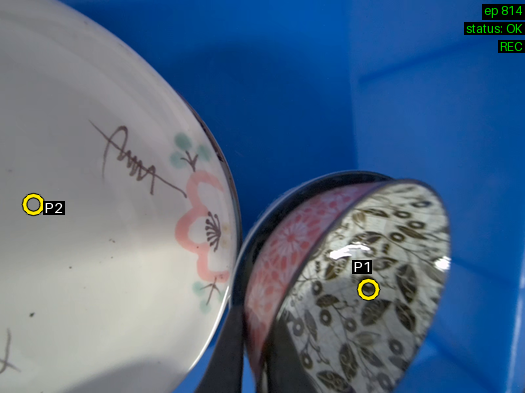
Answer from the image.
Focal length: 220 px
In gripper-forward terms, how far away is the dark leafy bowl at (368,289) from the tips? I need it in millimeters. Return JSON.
{"answer_mm": 35}
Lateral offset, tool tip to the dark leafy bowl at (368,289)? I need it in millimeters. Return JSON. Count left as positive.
{"left_mm": -73}
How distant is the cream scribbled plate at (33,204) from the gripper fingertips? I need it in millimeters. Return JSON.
{"answer_mm": 107}
